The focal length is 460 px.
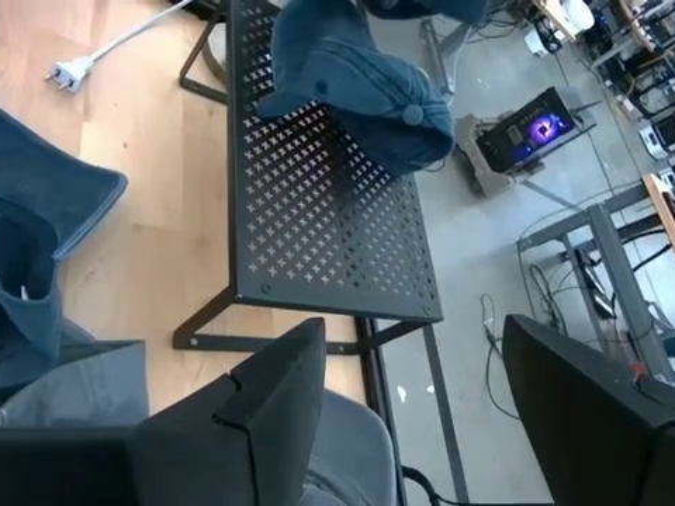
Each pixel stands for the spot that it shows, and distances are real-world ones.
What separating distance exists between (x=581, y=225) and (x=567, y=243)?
166 mm

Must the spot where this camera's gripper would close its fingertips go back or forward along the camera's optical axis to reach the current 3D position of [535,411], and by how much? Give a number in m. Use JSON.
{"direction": "back", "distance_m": 0.021}

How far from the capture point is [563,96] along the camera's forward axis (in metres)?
2.29

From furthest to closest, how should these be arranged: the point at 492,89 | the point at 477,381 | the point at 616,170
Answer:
the point at 616,170 > the point at 492,89 > the point at 477,381

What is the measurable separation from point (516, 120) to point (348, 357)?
229.7cm

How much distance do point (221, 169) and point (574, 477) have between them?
0.49 meters

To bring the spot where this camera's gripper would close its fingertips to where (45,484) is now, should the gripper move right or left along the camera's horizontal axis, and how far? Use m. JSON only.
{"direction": "left", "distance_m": 0.042}

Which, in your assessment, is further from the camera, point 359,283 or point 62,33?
point 62,33

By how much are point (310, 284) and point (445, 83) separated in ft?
9.40

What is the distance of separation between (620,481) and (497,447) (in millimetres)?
2102

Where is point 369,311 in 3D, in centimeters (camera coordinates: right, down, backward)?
(2.7, 4.9, -38.2)

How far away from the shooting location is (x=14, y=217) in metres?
0.35

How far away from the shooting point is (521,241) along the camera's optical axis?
281.6 cm

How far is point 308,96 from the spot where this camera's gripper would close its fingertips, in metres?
0.29

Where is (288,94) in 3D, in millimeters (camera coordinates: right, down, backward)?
(-38, -126, -366)

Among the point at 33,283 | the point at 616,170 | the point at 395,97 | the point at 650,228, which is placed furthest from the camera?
the point at 616,170

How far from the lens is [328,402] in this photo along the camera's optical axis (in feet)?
1.53

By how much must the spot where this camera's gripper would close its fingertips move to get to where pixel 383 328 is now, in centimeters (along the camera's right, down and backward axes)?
(3.6, 6.9, -42.3)

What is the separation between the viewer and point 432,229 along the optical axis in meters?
2.25

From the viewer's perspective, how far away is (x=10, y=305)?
0.894ft

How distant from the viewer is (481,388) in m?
1.99

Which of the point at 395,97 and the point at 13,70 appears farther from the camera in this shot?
the point at 13,70

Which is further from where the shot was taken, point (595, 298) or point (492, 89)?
point (492, 89)

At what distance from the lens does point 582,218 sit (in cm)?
250.0

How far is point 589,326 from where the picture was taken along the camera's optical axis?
2607mm

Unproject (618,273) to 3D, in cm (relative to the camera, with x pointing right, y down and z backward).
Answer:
(147.6, 10.7, -227.6)

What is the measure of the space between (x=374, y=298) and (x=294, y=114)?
0.18m
